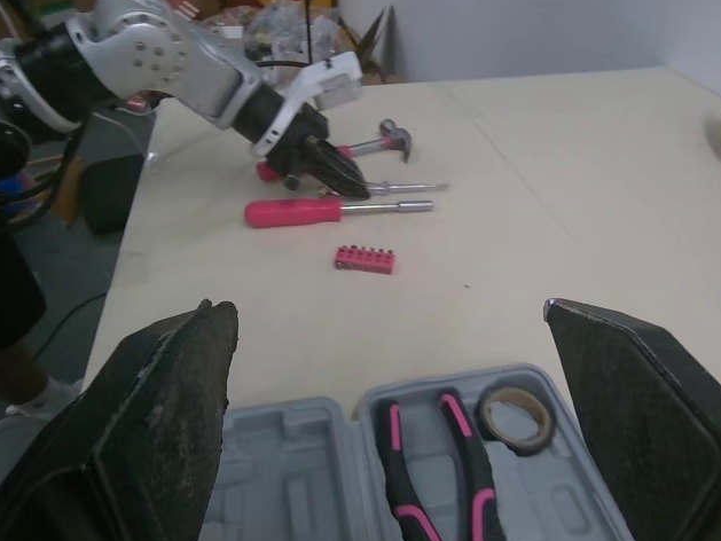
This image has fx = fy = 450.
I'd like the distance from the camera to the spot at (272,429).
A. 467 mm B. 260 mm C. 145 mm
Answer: B
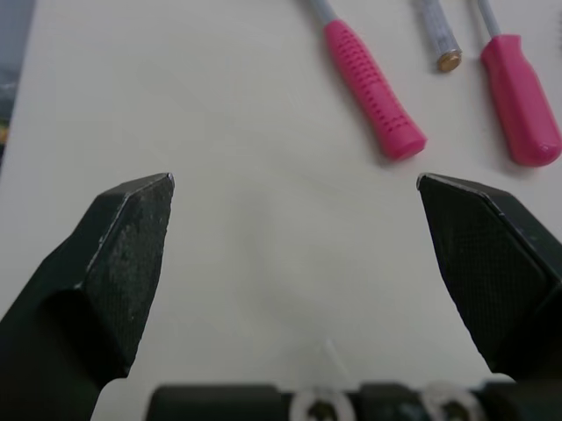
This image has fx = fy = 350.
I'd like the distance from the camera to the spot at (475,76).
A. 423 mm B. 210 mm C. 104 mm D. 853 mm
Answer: B
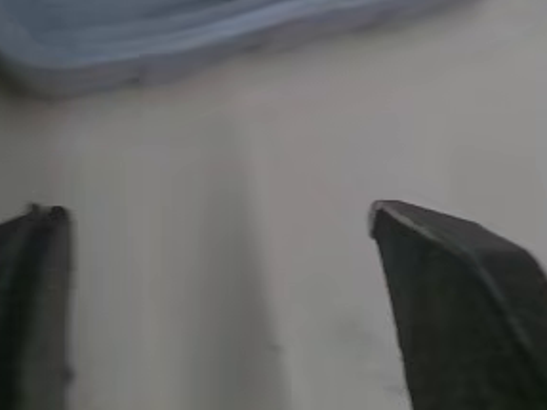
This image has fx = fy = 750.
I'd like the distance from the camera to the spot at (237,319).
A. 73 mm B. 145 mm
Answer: B
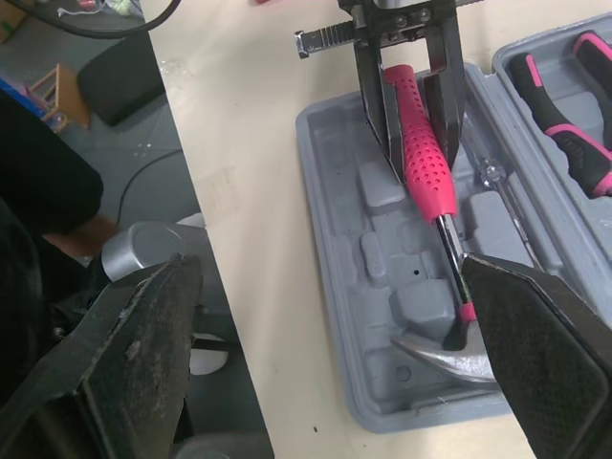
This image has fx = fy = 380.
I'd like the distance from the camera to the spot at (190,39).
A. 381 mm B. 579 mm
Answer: A
